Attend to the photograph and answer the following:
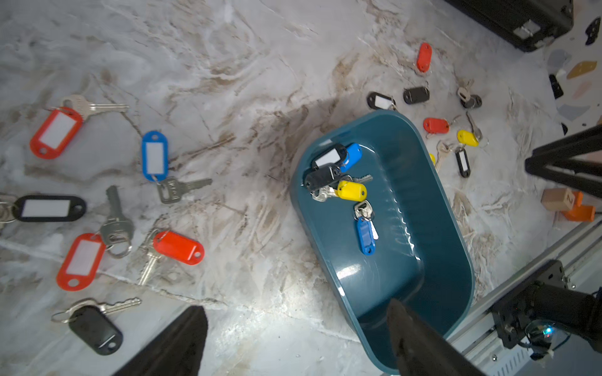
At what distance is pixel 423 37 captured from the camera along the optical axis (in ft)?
1.12

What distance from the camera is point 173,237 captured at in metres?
0.21

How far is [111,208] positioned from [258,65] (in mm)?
211

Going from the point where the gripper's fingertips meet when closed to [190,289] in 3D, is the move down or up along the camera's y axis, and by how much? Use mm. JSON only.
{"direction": "down", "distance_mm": 39}

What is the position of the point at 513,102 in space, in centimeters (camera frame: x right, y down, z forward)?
(41.3, -16.7, 40.6)

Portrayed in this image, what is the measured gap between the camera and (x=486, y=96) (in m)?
0.38

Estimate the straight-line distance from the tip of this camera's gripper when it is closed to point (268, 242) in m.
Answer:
0.15

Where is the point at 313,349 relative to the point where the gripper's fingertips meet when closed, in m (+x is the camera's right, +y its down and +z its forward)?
(0.019, 0.122, 0.158)

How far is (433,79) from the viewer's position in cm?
34.4

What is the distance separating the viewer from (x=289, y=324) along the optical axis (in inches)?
9.69

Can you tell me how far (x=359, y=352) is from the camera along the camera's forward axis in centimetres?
27.2

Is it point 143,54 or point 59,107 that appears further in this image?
point 143,54

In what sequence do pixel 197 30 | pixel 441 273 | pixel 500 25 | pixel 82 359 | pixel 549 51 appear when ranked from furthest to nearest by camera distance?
pixel 549 51, pixel 500 25, pixel 441 273, pixel 197 30, pixel 82 359

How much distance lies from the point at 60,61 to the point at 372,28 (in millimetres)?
368

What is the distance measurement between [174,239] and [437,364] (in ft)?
0.73

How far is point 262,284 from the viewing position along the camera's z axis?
0.787ft

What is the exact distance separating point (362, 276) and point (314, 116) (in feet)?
0.67

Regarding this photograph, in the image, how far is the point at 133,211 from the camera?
0.21m

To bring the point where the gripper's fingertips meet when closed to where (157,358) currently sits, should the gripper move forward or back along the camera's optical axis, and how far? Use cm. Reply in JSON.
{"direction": "back", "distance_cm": 3.0}

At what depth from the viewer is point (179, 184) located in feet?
0.72

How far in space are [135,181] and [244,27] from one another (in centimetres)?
20.4

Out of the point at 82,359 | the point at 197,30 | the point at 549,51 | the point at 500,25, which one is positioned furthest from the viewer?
the point at 549,51

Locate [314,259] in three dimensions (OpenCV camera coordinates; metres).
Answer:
(0.020, 0.074, 0.261)

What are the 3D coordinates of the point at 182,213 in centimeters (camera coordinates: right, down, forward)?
(-12.0, 1.7, 22.0)

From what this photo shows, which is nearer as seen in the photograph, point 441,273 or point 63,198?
point 63,198

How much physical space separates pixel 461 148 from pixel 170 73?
16.74 inches

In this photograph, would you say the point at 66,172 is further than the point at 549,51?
No
